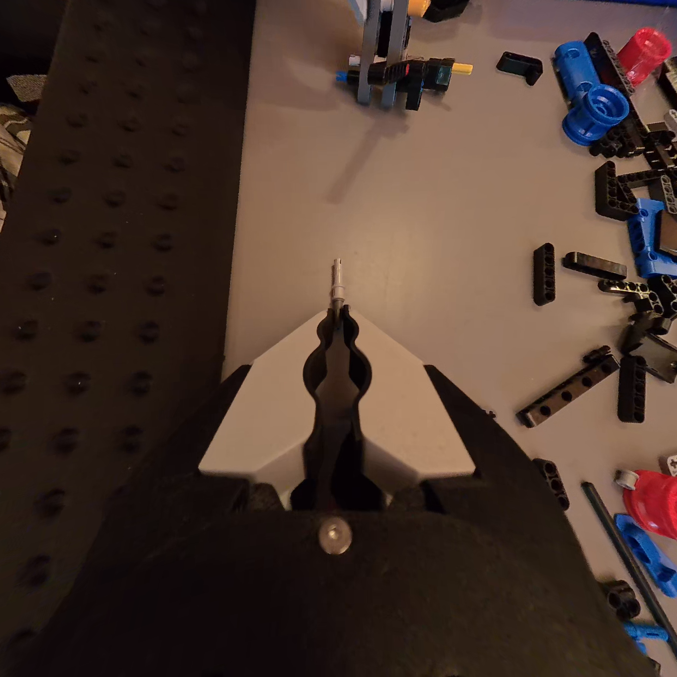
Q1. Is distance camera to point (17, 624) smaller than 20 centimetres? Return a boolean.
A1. true

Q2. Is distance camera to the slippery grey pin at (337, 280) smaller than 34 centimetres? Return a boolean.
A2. true

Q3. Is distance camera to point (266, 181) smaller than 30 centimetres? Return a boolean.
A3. true

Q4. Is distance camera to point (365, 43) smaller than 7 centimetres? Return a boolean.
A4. false

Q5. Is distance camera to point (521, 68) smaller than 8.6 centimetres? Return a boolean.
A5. false

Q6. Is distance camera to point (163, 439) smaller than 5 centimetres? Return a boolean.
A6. false

